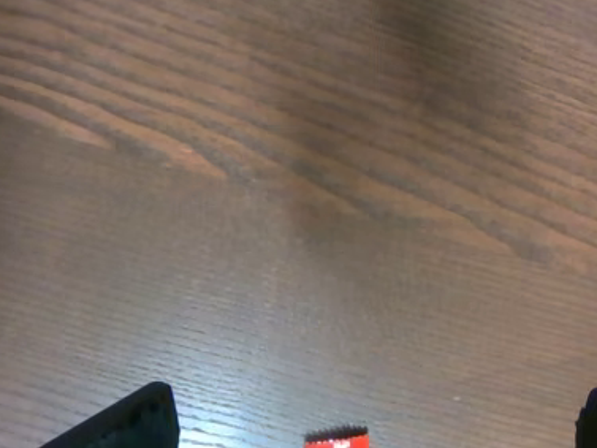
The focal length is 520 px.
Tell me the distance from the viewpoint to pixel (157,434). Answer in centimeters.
About 9.8 cm
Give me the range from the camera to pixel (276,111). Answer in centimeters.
About 28.2 cm
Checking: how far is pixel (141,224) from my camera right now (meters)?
About 0.277 m
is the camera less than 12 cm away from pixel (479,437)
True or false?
False
